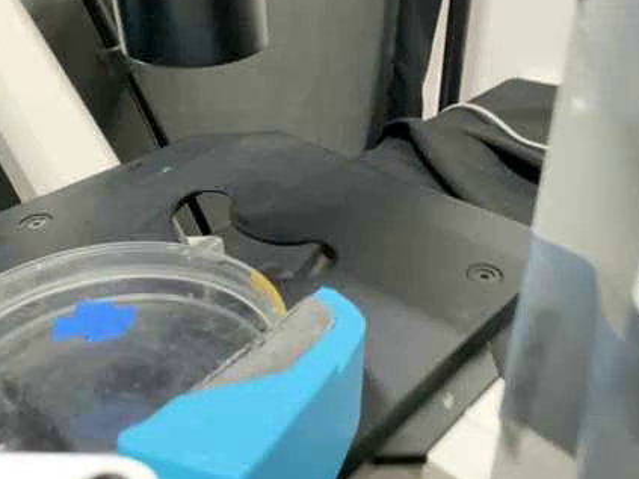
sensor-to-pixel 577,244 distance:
10.9 centimetres
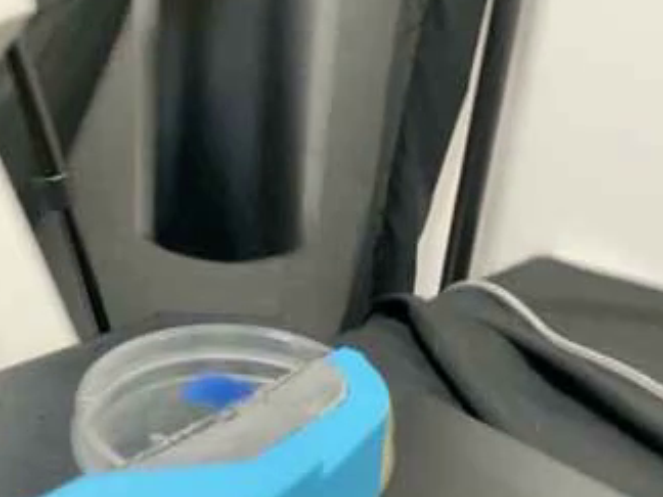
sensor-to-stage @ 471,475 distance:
28.4 centimetres
